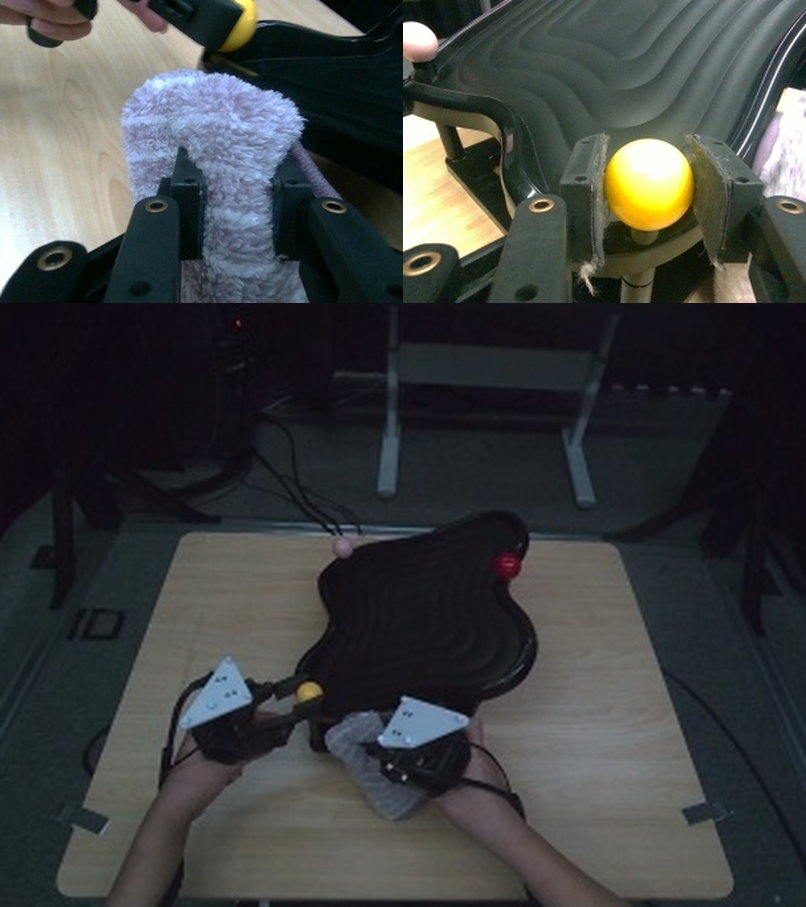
The estimated depth of the tray at (632, 64) from the camera is 194 millimetres.
The yellow ball knob at (648, 183) lies at roughly 78 millimetres from the camera.
The distance between the lens and point (723, 237) is 70 millimetres.
The straight-line distance between the yellow ball knob at (648, 183) and the tray at (632, 64) is 134 millimetres.
